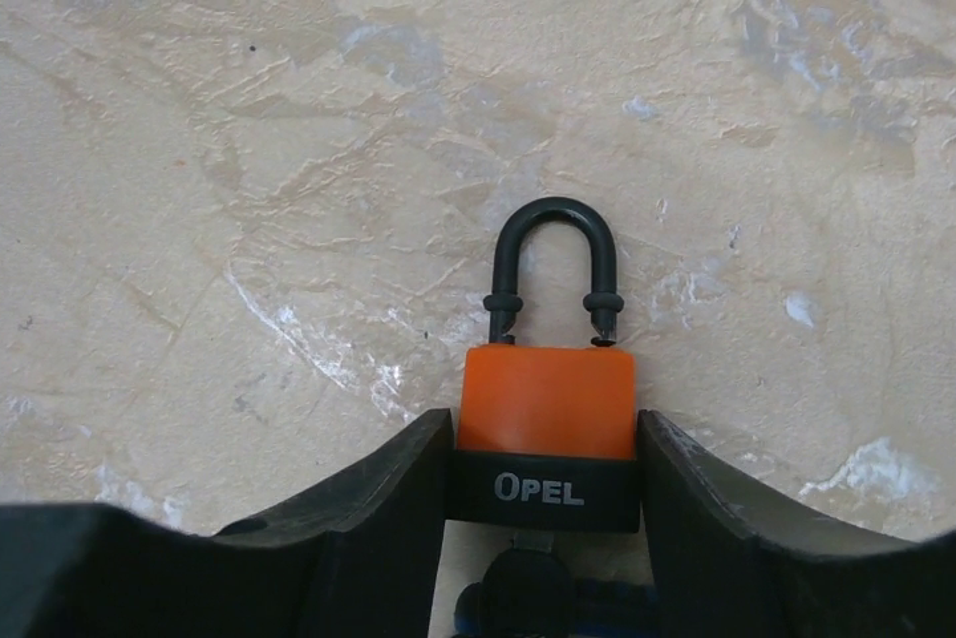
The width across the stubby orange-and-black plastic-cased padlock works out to 0.041 metres.
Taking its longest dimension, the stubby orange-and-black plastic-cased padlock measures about 0.084 metres.
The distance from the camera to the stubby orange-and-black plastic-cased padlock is 0.129 metres.
